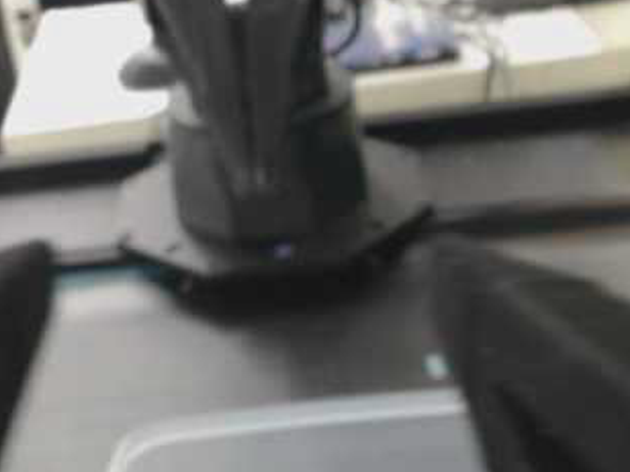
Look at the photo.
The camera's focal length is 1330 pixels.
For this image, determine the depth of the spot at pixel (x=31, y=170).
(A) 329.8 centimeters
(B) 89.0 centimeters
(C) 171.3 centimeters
(B)
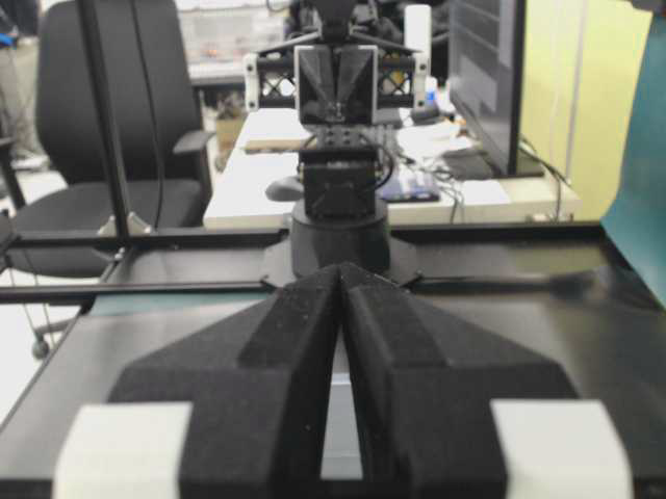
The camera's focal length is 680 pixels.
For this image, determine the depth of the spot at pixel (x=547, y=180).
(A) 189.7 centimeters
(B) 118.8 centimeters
(B)
